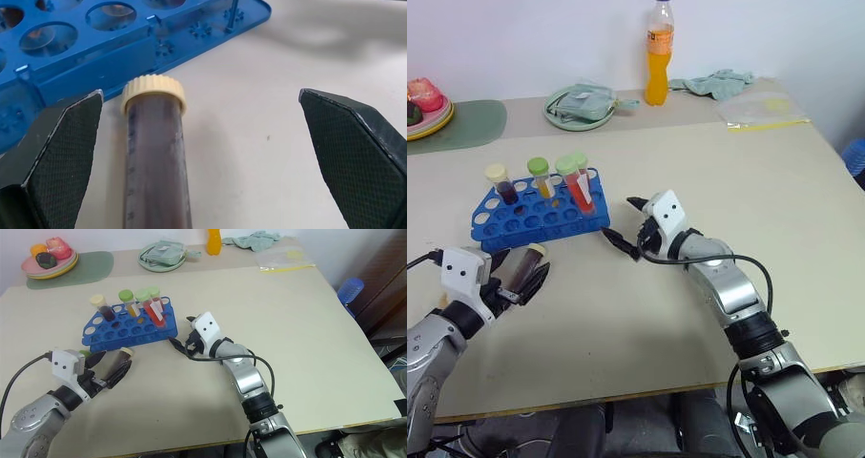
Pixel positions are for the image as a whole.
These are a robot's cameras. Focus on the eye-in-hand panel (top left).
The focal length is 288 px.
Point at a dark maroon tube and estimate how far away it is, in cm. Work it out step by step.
Location: (155, 167)
Endpoints: (126, 161), (185, 160)
Apparent size = √((185 − 126)² + (161 − 160)²) = 59 px
True size ≈ 2.6 cm
Distance from the camera = focal length × true size / apparent size = 288 × 2.6 / 59 = 12.7 cm
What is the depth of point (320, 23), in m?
0.23
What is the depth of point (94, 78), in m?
0.16
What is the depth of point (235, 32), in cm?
21.8
